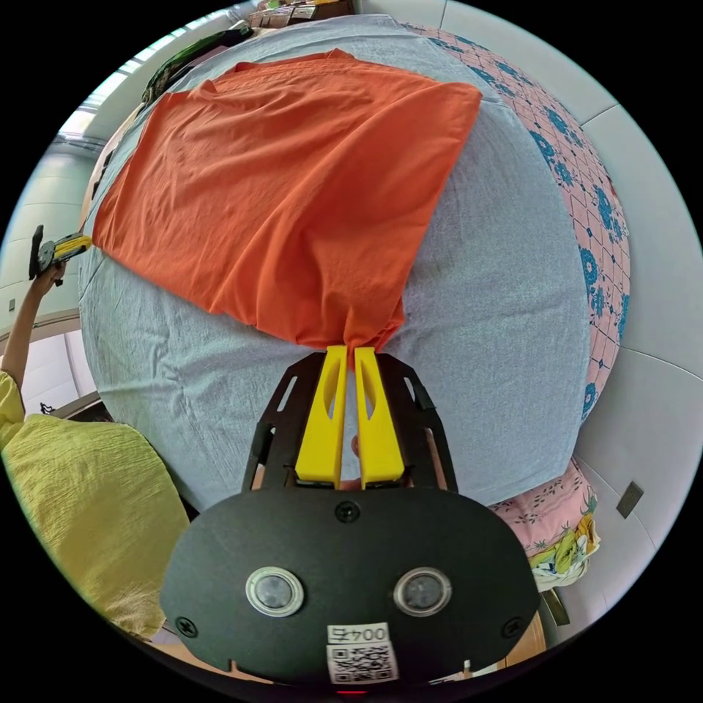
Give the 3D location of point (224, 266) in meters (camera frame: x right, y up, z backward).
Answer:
(-0.111, 0.079, -0.150)

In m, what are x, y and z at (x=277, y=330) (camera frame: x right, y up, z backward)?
(-0.056, 0.020, -0.149)

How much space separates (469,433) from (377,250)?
0.601 feet

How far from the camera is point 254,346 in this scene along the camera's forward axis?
6.70 inches

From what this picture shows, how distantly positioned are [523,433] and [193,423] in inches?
15.35

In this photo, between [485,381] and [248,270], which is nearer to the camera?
[248,270]

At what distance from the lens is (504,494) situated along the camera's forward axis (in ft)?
0.620

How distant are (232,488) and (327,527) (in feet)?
0.931

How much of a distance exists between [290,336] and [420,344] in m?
0.102

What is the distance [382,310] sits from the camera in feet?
0.441

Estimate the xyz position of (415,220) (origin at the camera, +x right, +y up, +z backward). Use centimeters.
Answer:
(4.7, 9.8, -12.5)

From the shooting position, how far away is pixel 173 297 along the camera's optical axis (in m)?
0.169

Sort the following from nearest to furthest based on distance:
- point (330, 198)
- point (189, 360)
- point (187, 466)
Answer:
point (330, 198) < point (189, 360) < point (187, 466)

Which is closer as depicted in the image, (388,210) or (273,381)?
(388,210)

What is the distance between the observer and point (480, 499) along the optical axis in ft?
0.635

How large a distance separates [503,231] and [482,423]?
0.588 feet

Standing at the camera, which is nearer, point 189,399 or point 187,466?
point 189,399

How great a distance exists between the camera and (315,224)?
0.406ft

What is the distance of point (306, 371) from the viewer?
0.323ft

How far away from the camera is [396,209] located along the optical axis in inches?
4.83

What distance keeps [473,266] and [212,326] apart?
0.240 meters

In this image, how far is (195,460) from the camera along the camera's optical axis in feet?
0.726

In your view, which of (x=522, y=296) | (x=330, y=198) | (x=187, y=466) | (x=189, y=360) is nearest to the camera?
(x=330, y=198)
